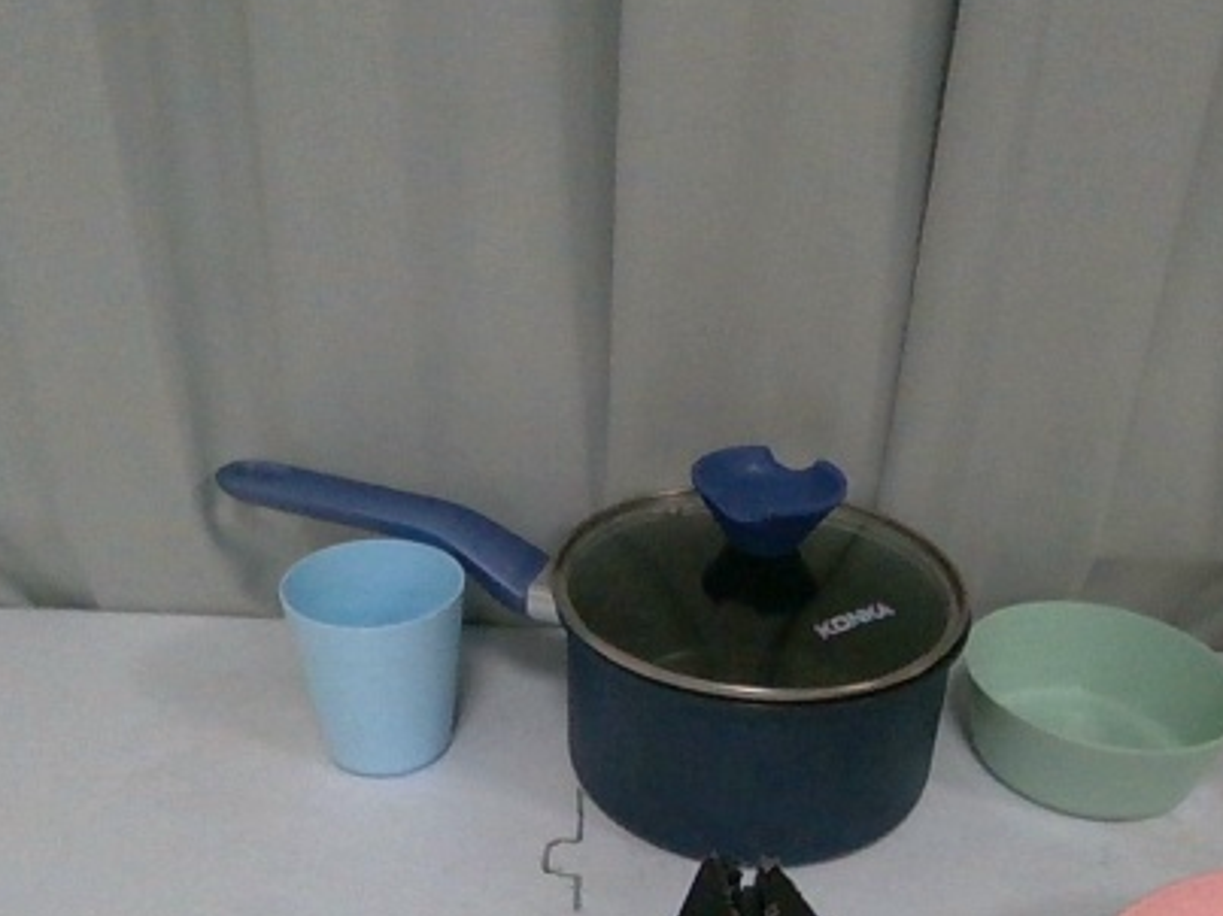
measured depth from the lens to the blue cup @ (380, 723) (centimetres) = 51.4
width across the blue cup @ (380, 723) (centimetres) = 6.4
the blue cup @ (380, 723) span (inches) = 4.1
